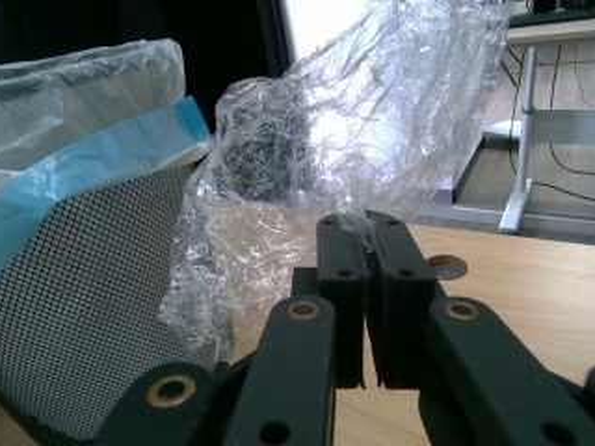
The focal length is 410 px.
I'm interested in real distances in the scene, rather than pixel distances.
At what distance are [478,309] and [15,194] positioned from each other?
187mm

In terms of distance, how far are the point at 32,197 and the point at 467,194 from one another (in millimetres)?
1885

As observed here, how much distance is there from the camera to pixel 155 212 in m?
0.28

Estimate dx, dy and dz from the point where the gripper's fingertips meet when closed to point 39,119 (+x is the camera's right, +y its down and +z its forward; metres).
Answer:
(-0.136, -0.055, 0.084)

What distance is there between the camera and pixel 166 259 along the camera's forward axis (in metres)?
0.30

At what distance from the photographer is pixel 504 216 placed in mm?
1566

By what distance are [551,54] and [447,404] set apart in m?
2.18

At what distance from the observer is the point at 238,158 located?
149 mm

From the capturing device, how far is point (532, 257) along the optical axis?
436 millimetres

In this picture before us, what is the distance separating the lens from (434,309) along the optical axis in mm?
70

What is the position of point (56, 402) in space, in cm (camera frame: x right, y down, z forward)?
(-17.1, 12.8, 29.8)

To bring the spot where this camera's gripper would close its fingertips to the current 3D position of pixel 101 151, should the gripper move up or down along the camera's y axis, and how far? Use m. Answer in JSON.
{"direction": "up", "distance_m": 0.043}

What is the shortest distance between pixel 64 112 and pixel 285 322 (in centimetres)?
18.8

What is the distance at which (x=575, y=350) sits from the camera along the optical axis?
0.32 m

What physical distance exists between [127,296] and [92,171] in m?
0.11

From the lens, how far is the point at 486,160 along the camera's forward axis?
2097mm

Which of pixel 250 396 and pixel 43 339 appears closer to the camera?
pixel 250 396

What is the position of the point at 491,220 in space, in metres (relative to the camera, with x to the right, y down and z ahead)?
(0.815, -0.012, 1.642)

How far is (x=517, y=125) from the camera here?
227.2 cm

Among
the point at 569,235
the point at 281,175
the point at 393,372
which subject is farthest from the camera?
the point at 569,235

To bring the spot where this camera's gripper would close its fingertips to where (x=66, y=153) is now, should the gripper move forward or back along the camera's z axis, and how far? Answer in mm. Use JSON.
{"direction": "forward", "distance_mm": 84}

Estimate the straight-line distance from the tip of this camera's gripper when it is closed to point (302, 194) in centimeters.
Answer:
3.1

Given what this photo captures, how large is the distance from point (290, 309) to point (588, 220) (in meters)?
1.83

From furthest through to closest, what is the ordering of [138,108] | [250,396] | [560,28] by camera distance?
[560,28] > [138,108] > [250,396]

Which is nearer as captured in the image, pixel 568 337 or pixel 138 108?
pixel 138 108

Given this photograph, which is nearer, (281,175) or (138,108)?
(281,175)

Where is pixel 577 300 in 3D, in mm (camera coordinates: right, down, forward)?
(267, 74, 367)
